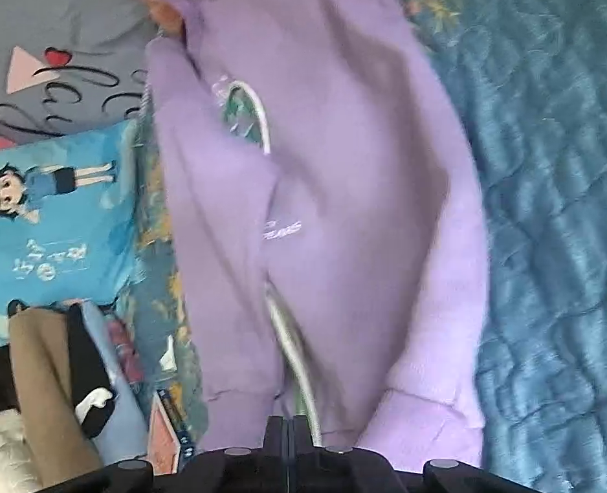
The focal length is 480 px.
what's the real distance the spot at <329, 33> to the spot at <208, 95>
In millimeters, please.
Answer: About 171mm apart.
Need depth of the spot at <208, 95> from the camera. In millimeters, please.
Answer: Close to 439mm.
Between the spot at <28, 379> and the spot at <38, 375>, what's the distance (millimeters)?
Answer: It's about 22mm.
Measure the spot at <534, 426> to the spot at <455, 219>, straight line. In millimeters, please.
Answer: That's roughly 97mm.
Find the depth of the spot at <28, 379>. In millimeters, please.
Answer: Close to 701mm.
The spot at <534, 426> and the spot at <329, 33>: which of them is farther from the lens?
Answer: The spot at <329, 33> is deeper.
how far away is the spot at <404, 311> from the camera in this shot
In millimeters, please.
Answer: Depth: 238mm.
